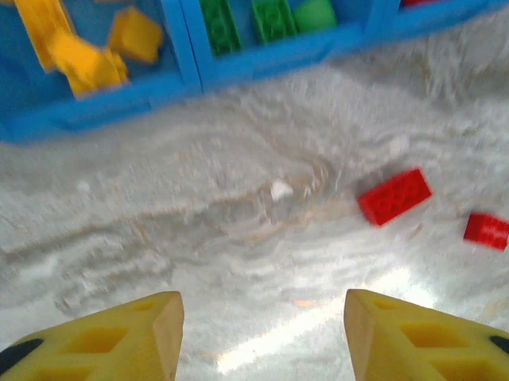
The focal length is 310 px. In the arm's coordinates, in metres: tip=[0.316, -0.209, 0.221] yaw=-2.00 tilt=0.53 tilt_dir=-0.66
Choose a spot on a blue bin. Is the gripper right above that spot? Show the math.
Blue bin: pixel (40, 109)
Going straight down, the gripper lands at: (233, 242)
Error right in the picture ≈ -0.144 m
Error up in the picture ≈ 0.103 m
Picture right, in the arm's axes = (cos(yaw), sin(yaw)) = (cos(-2.00), sin(-2.00)) = (-0.416, -0.909)
Picture up, in the arm's axes = (-sin(yaw), cos(yaw)) = (0.909, -0.416)
Move = error right × picture right + error up × picture up = -0.144 × (-0.416, -0.909) + 0.103 × (0.909, -0.416) = (0.154, 0.088) m
Goal = tip + move = (0.316, -0.209) + (0.154, 0.088) = (0.470, -0.121) m
Length of the move = √(0.154² + 0.088²) = 0.177 m
Lined up (within 0.02 m)? 0.177 ≥ 0.02, so no
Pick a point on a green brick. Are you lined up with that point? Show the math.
Green brick: pixel (274, 21)
Going straight down, the gripper lands at: (233, 242)
Error right in the picture ≈ 0.034 m
Error up in the picture ≈ 0.199 m
Picture right, in the arm's axes = (cos(yaw), sin(yaw)) = (cos(-2.00), sin(-2.00)) = (-0.416, -0.909)
Picture up, in the arm's axes = (-sin(yaw), cos(yaw)) = (0.909, -0.416)
Move = error right × picture right + error up × picture up = 0.034 × (-0.416, -0.909) + 0.199 × (0.909, -0.416) = (0.167, -0.114) m
Goal = tip + move = (0.316, -0.209) + (0.167, -0.114) = (0.483, -0.323) m
Length of the move = √(0.167² + (-0.114)²) = 0.202 m
Lined up (within 0.02 m)? 0.202 ≥ 0.02, so no
